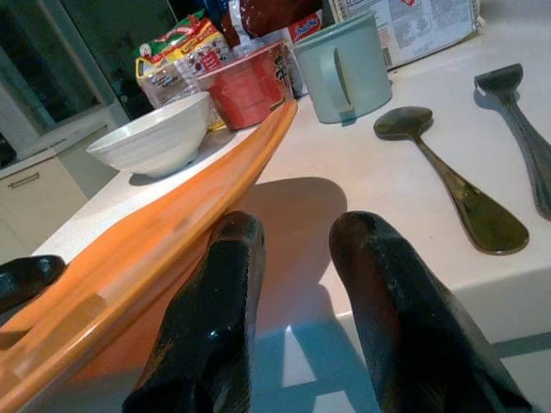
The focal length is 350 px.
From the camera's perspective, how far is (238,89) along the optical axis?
0.447 meters

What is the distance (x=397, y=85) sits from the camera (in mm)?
377

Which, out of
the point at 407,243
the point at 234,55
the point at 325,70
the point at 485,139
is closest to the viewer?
the point at 407,243

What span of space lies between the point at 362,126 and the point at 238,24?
32.6 centimetres

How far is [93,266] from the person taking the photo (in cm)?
24.5

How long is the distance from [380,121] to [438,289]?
242 millimetres

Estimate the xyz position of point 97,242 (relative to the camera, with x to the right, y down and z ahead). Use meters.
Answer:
(-0.146, 0.033, 0.282)

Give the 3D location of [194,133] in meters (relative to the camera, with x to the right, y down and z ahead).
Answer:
(-0.095, -0.080, 0.405)

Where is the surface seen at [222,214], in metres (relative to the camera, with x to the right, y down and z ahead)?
(-0.017, 0.004, 0.109)

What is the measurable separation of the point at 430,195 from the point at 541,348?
8.1cm

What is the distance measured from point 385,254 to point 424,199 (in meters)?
0.118

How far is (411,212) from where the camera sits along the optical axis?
0.173 meters

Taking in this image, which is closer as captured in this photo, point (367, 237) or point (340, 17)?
point (367, 237)

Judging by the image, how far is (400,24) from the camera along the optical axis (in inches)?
16.21

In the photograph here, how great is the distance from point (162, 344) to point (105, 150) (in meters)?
0.373

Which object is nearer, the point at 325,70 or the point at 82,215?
the point at 325,70

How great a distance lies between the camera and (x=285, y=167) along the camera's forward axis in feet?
0.966

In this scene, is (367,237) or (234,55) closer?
(367,237)

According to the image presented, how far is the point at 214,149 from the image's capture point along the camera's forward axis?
45.5 cm

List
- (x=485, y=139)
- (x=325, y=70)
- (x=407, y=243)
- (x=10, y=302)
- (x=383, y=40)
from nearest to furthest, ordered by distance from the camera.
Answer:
(x=407, y=243)
(x=485, y=139)
(x=10, y=302)
(x=325, y=70)
(x=383, y=40)

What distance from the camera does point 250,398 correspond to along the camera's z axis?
0.232 ft

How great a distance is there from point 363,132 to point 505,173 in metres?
0.139

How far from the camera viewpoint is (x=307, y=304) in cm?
14.4
